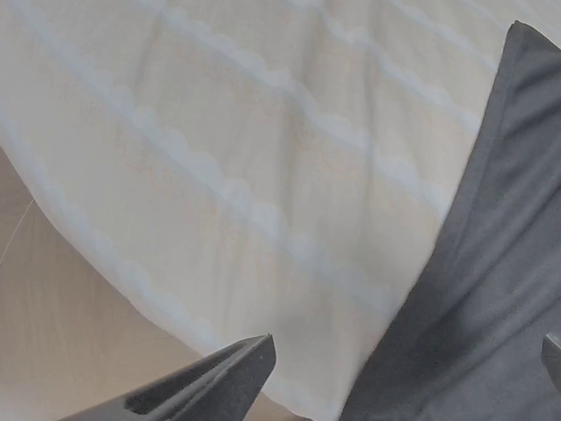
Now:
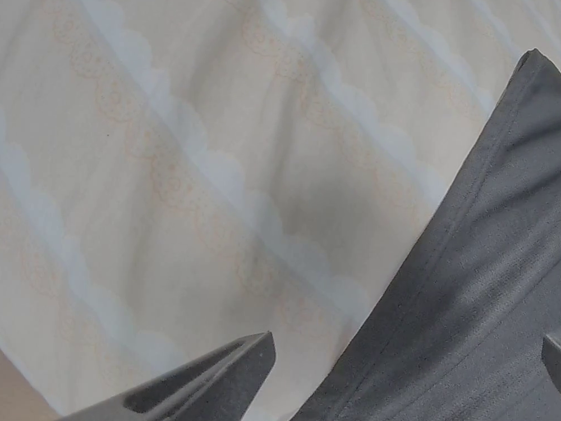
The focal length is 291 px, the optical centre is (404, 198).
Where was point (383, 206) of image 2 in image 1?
[438, 134]
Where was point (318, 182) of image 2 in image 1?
[393, 123]
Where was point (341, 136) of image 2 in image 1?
[400, 95]
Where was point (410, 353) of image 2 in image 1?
[484, 232]
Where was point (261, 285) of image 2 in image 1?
[371, 189]
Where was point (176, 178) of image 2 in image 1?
[302, 129]
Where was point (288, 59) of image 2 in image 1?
[354, 55]
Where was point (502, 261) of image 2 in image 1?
[534, 167]
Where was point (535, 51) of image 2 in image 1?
[516, 23]
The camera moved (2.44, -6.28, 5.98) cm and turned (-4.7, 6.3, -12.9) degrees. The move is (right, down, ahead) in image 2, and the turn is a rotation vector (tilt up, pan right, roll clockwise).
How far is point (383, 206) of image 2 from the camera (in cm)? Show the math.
Match in image 1: (438, 134)
Lens distortion: small
Corrected for the turn = (438, 134) rotated by (4.7, -6.3, 12.9) degrees = (423, 115)
Disparity in y = 115 - 206 = -91 px
Pixels from centre = 115 - 198 = -83 px
Depth = (focal length · move down - pixels from centre · move ahead) / disparity = (291 · (-6.28) - (-83) · 5.98) / (-91) = (-1827.48 - (-496.34)) / (-91) = -1331.14 / (-91) = 14.6 cm
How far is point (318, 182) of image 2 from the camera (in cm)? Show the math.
Match in image 1: (393, 123)
Lens distortion: small
Corrected for the turn = (393, 123) rotated by (4.7, -6.3, 12.9) degrees = (381, 92)
Disparity in y = 92 - 182 = -90 px
Pixels from centre = 92 - 198 = -106 px
Depth = (focal length · move down - pixels from centre · move ahead) / disparity = (291 · (-6.28) - (-106) · 5.98) / (-90) = (-1827.48 - (-633.88)) / (-90) = -1193.6 / (-90) = 13.3 cm
